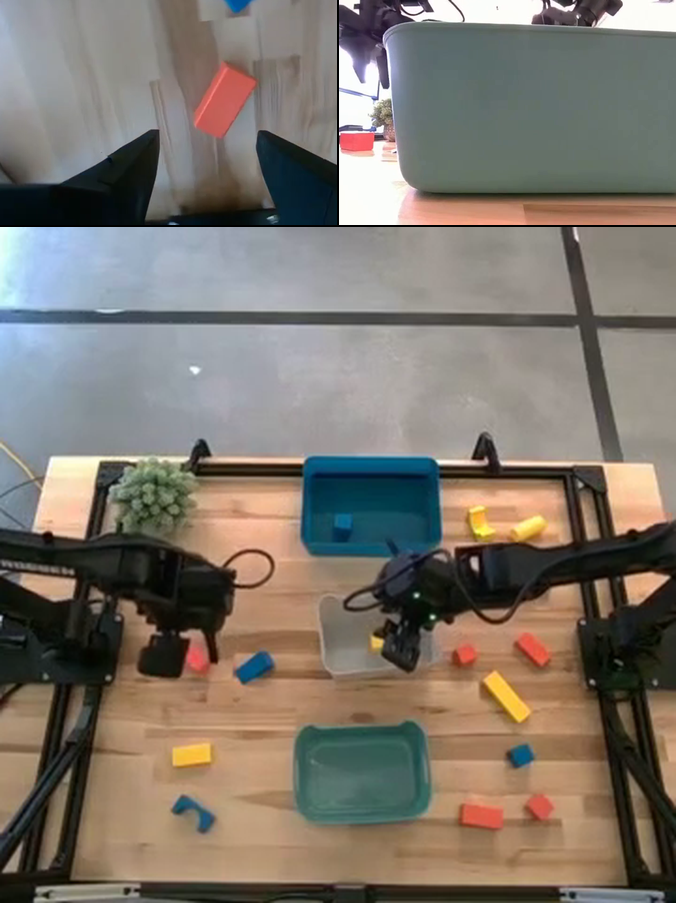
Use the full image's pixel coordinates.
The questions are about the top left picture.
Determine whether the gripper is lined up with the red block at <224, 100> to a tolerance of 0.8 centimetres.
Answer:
No.
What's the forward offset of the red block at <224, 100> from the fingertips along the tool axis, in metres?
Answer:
0.087 metres.
